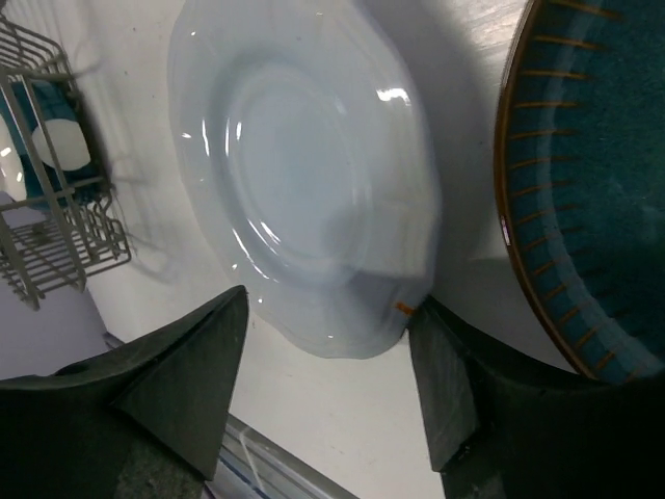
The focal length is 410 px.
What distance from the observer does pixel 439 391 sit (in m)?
0.098

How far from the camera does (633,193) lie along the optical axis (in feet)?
0.278

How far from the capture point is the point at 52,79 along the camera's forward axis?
32.9 cm

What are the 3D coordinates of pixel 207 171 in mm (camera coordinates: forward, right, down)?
(200, -65, -37)

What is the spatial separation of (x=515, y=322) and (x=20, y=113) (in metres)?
0.354

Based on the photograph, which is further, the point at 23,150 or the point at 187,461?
the point at 23,150

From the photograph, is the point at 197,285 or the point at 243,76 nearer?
the point at 243,76

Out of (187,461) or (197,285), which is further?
(197,285)

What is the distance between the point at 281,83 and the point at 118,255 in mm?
355

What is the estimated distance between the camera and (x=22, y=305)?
64.4 cm

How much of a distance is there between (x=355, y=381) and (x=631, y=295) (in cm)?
13.3

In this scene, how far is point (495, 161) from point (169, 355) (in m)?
0.082

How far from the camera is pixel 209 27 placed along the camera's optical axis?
0.152 m

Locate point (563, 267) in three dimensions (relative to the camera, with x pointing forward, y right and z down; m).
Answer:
(0.096, 0.053, 0.005)

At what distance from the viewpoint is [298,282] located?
0.186 m

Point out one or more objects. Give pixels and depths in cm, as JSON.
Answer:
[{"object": "dark teal plate", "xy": [592, 208], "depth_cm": 9.0}]

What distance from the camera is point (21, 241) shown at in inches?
22.21

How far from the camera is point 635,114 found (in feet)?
0.261
